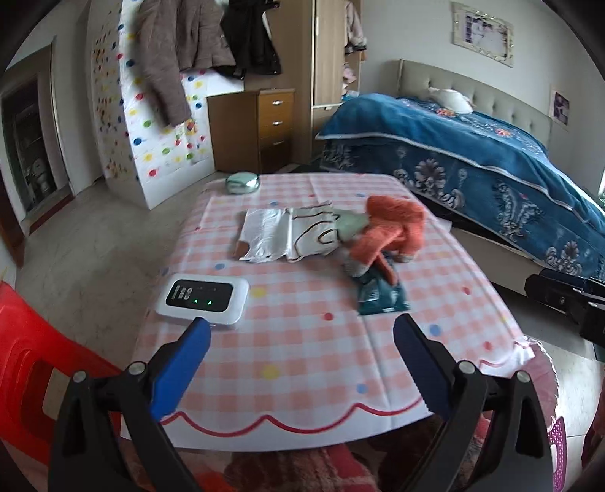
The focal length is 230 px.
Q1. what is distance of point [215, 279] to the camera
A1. 22.8 cm

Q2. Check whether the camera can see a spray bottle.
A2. no

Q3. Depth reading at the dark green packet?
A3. 22.5 cm

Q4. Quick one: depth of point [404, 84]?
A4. 178.2 cm

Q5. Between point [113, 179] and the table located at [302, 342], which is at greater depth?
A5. point [113, 179]

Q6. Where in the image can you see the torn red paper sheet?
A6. not in this picture

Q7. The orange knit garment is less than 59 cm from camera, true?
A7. yes

